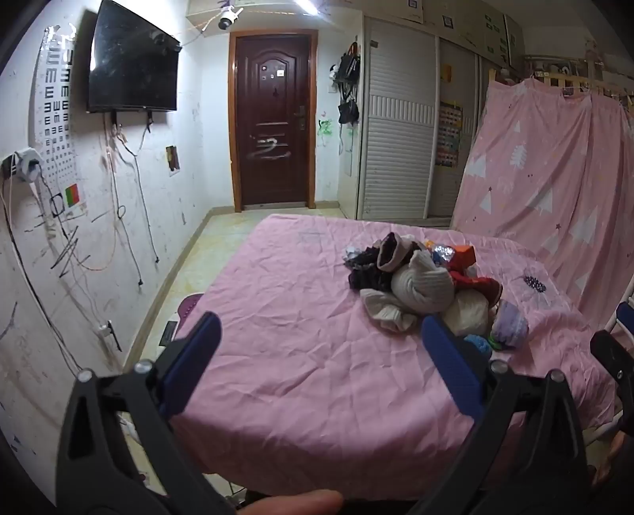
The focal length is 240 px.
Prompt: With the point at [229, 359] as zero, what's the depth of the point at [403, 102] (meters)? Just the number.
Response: 1.55

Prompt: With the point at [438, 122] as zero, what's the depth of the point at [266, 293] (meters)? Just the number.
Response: -1.58

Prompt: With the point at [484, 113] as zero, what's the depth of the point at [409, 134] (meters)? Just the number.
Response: 0.56

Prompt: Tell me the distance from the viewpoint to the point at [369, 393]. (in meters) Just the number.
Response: 0.17

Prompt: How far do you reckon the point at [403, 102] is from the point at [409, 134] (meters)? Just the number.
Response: 0.30

